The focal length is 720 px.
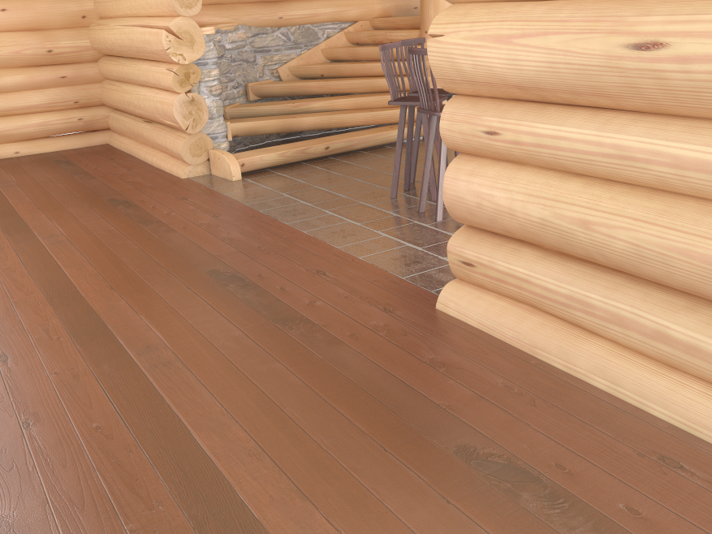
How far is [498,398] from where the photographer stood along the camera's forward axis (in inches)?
124

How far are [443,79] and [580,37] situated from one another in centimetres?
96

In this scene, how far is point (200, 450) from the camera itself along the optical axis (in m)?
2.92

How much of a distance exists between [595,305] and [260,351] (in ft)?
5.51

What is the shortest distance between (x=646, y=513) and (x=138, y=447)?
196 centimetres

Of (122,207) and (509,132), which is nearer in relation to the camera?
(509,132)

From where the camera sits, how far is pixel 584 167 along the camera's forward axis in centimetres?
311

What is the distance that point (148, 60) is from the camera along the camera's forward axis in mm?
8368

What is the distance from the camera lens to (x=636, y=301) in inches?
119

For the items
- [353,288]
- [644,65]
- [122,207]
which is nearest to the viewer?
[644,65]

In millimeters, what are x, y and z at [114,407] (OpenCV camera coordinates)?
(-1095, 641, 3291)

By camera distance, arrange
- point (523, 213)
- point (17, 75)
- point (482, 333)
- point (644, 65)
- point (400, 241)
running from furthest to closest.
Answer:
point (17, 75) → point (400, 241) → point (482, 333) → point (523, 213) → point (644, 65)

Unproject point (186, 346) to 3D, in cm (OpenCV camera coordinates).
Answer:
(-90, 43, 385)

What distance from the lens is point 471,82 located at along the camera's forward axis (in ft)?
11.8

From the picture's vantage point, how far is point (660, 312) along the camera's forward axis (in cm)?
293

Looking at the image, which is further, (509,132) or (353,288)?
(353,288)

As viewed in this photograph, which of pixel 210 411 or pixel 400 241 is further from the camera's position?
pixel 400 241

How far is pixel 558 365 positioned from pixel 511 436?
2.07 feet

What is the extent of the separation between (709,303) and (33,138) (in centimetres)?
922

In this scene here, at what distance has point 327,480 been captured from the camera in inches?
105

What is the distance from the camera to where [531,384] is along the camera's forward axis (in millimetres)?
3244

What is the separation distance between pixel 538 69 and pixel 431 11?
6.10 metres

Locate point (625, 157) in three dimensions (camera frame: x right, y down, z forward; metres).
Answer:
(1.09, -0.44, 2.88)
